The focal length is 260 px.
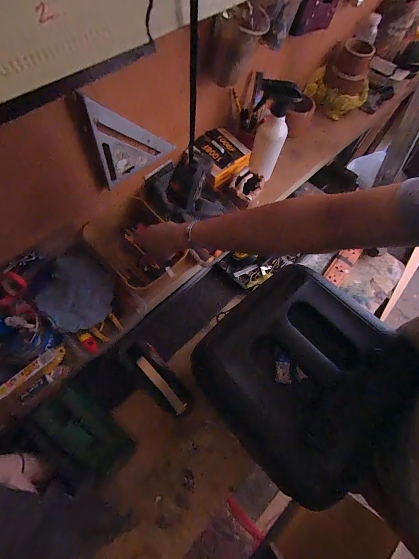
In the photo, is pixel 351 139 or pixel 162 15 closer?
pixel 162 15

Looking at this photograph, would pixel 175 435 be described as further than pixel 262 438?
Yes

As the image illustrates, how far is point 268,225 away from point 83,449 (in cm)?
53.8

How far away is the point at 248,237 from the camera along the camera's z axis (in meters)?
0.413

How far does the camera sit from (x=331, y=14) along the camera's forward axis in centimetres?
58.3

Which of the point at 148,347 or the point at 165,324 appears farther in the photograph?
the point at 165,324

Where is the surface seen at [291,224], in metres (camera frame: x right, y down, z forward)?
(0.121, -0.081, 0.385)

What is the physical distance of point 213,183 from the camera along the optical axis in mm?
606

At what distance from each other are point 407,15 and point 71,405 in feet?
4.414

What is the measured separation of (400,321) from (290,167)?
3.924ft

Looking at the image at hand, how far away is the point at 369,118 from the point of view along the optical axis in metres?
0.881

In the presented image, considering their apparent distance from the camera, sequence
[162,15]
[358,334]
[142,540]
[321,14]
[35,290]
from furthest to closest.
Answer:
[321,14] → [142,540] → [35,290] → [358,334] → [162,15]

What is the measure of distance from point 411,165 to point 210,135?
3.457 ft

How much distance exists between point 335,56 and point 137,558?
125.9 cm

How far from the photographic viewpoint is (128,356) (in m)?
0.559

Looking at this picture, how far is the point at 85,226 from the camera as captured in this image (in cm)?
54.2

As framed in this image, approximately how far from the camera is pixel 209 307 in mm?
712

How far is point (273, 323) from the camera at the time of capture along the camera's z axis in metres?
0.397

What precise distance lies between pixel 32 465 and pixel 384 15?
136.0 centimetres

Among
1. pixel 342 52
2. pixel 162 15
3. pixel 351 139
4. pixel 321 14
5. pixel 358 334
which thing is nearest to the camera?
pixel 162 15

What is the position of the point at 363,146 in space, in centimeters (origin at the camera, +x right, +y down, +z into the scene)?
(71.7, -62.0, 122.5)

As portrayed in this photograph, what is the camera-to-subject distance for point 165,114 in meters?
0.505

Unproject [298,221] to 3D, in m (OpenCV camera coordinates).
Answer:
(0.128, -0.084, 0.380)
